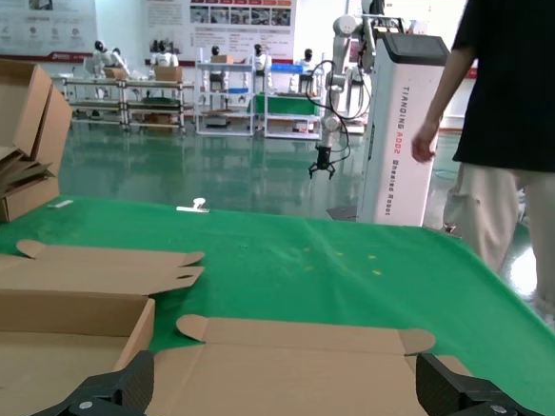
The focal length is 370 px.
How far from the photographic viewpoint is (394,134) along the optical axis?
4.818 ft

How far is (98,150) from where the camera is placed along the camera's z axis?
446.8 cm

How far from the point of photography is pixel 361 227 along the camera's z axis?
2.642 ft

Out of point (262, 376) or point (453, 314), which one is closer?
point (262, 376)

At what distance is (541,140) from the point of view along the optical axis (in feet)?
3.354

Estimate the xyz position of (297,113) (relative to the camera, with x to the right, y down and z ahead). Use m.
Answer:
(0.292, -1.383, 5.486)

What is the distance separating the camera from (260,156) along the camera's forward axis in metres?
4.611

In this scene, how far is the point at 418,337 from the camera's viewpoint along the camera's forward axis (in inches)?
18.21

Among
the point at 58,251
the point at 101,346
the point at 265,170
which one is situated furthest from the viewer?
the point at 265,170

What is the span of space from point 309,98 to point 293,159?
1.122 m

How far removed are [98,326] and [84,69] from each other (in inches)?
256.86

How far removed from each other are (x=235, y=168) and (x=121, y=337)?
11.915 feet

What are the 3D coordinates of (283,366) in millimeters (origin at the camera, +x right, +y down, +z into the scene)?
(6, 171, 401)

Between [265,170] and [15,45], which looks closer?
[265,170]

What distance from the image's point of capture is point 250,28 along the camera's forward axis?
5.831 metres

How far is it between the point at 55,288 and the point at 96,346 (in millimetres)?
86

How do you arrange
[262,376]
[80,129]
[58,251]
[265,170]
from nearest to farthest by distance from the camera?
[262,376] < [58,251] < [265,170] < [80,129]

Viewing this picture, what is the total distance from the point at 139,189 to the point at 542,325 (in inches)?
122.99

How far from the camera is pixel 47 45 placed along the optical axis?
225.52 inches

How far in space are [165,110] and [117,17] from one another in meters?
1.682

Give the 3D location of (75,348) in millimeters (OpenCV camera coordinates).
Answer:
(-229, 160, 416)

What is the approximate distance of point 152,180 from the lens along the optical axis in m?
3.485

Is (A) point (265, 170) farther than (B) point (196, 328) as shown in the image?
Yes
